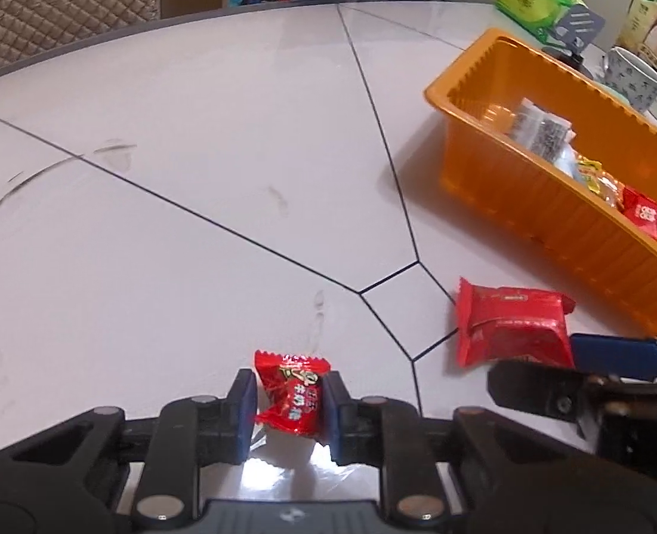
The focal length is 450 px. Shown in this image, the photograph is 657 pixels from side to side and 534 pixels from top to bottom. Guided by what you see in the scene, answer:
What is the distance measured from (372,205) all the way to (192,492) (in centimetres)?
22.6

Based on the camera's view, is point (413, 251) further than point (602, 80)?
No

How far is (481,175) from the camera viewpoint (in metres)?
0.266

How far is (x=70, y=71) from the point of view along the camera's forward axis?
0.310 metres

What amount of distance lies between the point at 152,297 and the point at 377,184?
0.157 meters

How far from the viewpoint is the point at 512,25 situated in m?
0.590

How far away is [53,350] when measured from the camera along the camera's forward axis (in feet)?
0.583

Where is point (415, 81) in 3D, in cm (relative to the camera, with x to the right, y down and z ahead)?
(8.3, -17.1, 38.4)

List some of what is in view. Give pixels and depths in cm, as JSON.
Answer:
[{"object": "green tissue pack", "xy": [533, 1], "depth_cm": 55.3}, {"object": "larger red snack packet", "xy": [512, 326], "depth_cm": 19.4}, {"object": "small red candy", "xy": [290, 392], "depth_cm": 15.1}]

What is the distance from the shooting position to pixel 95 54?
13.04 inches

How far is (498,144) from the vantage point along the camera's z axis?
0.737ft

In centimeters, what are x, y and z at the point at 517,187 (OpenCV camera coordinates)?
(11.7, -4.8, 25.4)

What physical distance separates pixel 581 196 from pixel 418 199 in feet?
0.351

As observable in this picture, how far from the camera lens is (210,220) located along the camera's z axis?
0.242m

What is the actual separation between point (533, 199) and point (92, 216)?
0.262 m

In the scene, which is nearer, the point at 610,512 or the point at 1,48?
the point at 610,512

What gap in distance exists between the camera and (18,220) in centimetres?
21.5

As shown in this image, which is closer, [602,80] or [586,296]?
[586,296]
